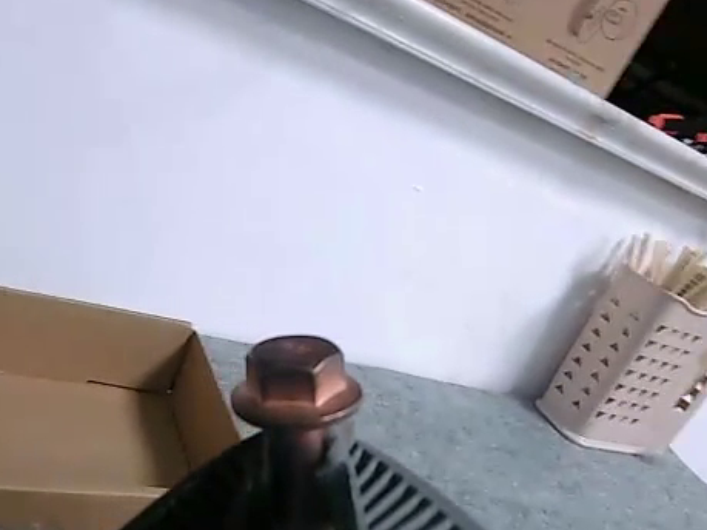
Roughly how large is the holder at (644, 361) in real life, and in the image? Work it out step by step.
Real size ≈ 15.6 cm
Edges: (598, 448), (687, 302)
Apparent size = √((687 - 598)² + (448 - 302)²) = 171 px
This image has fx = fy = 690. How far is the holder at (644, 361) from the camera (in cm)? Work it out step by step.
Distance = focal length · real size / apparent size = 690 · 15.6 / 171 = 62.9 cm
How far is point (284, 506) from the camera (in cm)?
11.5
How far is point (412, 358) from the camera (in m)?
0.614
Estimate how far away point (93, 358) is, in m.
0.393
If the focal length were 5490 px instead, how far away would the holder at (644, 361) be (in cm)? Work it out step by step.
Distance = focal length · real size / apparent size = 5490 · 15.6 / 171 = 500.8 cm
